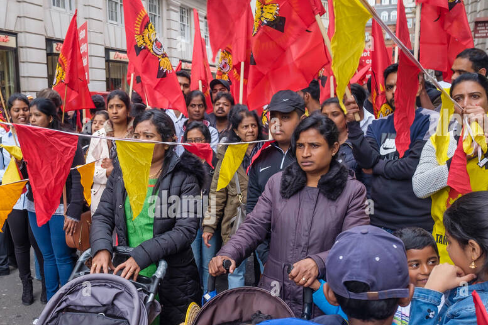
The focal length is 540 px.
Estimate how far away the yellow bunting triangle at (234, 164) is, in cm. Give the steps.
Edges: (239, 142), (220, 190)
Physical size ≈ 42.3 cm
Apparent size = √((239 − 220)² + (190 − 142)²) = 52 px
Depth = focal length × physical size ÷ apparent size = 540 × 42.3 ÷ 52 = 439.3 cm
